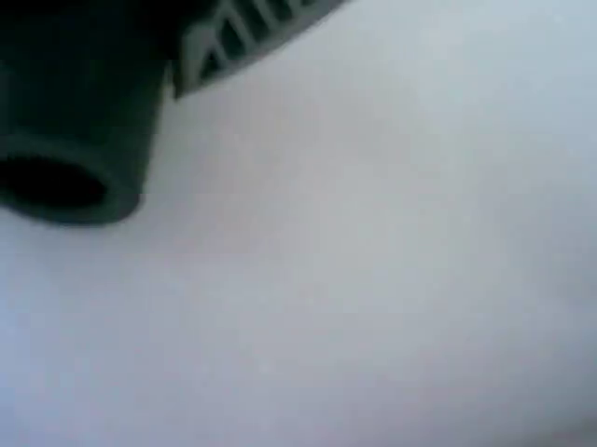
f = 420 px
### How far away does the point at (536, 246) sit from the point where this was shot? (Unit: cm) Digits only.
14.0

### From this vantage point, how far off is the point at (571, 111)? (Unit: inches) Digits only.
4.8

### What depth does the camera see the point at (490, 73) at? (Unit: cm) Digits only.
12.1

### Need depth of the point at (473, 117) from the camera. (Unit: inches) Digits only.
5.0

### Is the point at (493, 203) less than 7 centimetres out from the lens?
no

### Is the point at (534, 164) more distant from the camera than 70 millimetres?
yes

